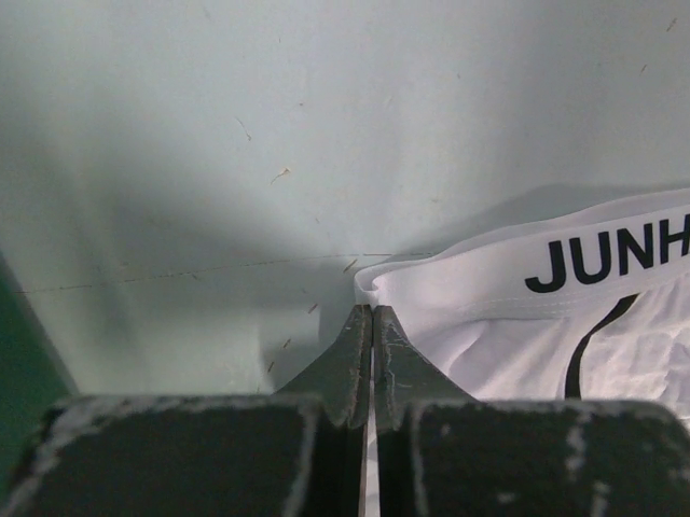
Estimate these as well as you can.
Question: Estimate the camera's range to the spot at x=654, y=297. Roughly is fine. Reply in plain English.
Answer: Roughly 0.19 m from the viewpoint.

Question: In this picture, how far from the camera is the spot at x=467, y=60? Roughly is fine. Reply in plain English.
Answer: Its depth is about 0.13 m.

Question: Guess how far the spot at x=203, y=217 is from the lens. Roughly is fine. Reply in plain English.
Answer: That's 0.14 m.

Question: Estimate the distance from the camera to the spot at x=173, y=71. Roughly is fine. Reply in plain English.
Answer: About 0.12 m from the camera.

